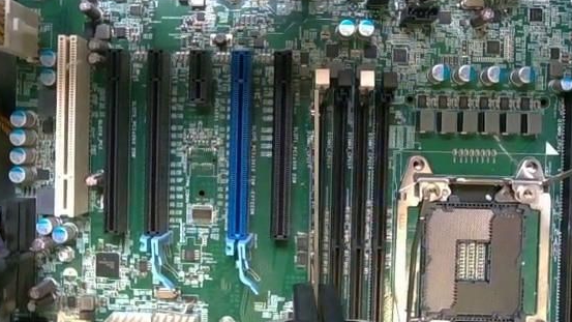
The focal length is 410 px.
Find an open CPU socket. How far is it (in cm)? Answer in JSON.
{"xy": [471, 258], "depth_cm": 20.1}
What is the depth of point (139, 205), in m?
0.205
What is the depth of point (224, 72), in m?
0.204
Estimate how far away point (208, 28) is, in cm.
20.4
